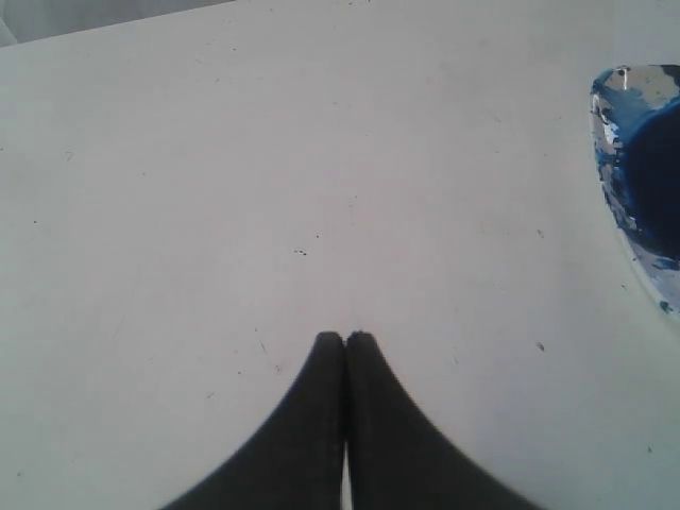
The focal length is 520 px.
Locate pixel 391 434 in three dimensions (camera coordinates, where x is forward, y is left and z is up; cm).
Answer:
(7.7, -0.8, -3.0)

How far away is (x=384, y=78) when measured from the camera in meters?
0.453

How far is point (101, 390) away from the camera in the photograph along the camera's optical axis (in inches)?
10.83

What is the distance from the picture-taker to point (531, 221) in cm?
30.2

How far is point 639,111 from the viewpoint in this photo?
344 millimetres

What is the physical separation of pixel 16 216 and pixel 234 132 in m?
0.175

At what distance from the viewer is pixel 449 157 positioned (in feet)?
1.169

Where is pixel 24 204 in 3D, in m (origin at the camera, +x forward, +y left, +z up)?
(0.407, 0.241, 0.021)

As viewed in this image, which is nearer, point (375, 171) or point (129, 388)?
point (129, 388)

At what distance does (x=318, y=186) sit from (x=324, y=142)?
51 mm

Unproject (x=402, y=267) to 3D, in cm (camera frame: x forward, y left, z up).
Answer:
(29.5, -3.6, -2.0)

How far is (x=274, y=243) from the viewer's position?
326 mm

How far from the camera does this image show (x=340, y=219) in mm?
331

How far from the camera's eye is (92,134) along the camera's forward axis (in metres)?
0.469

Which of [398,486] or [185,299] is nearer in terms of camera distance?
[398,486]

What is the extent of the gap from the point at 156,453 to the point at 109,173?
0.808 ft

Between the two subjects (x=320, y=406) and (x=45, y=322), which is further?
(x=45, y=322)

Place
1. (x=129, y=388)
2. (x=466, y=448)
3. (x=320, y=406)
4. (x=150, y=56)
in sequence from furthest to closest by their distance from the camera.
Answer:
1. (x=150, y=56)
2. (x=129, y=388)
3. (x=466, y=448)
4. (x=320, y=406)

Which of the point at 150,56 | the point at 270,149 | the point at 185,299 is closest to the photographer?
the point at 185,299

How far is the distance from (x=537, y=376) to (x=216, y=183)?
25.1cm

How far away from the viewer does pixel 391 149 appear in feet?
1.229

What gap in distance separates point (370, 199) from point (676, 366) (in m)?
0.185

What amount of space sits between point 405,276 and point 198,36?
44.2cm
